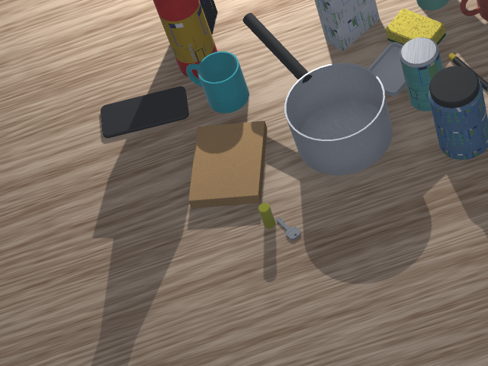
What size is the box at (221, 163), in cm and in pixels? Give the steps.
Real size ≈ 12.6 cm
Edge pixels: (193, 161), (263, 167)
Size in pixels = sqrt((263 - 193)^2 + (167 - 161)^2) = 70 px
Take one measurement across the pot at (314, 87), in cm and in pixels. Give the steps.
Real size ≈ 14.3 cm
Edge pixels: (285, 100), (363, 67)
Size in pixels = sqrt((363 - 285)^2 + (100 - 67)^2) = 85 px
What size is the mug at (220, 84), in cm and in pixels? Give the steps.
Real size ≈ 10.8 cm
Edge pixels: (207, 56), (234, 111)
Size in pixels = sqrt((234 - 207)^2 + (111 - 56)^2) = 61 px
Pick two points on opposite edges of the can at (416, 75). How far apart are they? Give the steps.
Real size ≈ 5.6 cm
Edge pixels: (405, 78), (438, 71)
Size in pixels = sqrt((438 - 405)^2 + (78 - 71)^2) = 34 px
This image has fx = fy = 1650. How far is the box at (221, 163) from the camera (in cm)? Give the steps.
Depth = focal length * real size / size in pixels = 1650 * 12.6 / 70 = 297.0 cm
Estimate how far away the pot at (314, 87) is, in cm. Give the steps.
Depth = focal length * real size / size in pixels = 1650 * 14.3 / 85 = 277.6 cm
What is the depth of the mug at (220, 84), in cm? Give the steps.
Depth = focal length * real size / size in pixels = 1650 * 10.8 / 61 = 292.1 cm
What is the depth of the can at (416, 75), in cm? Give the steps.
Depth = focal length * real size / size in pixels = 1650 * 5.6 / 34 = 271.8 cm
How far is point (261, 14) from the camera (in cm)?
304.5
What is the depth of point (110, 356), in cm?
265.0
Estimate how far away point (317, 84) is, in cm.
282.3
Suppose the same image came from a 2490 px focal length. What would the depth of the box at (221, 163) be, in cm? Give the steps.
Depth = focal length * real size / size in pixels = 2490 * 12.6 / 70 = 448.2 cm
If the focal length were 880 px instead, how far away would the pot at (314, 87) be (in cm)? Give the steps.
Depth = focal length * real size / size in pixels = 880 * 14.3 / 85 = 148.0 cm
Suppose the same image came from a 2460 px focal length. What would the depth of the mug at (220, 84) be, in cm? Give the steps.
Depth = focal length * real size / size in pixels = 2460 * 10.8 / 61 = 435.5 cm
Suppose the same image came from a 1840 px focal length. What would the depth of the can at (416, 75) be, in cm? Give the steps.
Depth = focal length * real size / size in pixels = 1840 * 5.6 / 34 = 303.1 cm
